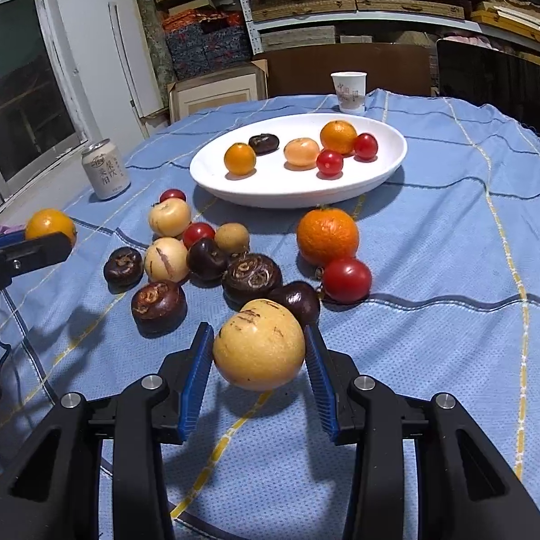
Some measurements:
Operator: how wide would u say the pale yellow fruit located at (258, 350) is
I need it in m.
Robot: 0.037 m.
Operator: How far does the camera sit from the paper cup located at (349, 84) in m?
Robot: 0.444 m.
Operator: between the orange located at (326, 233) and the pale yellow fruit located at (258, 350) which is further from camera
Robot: The orange.
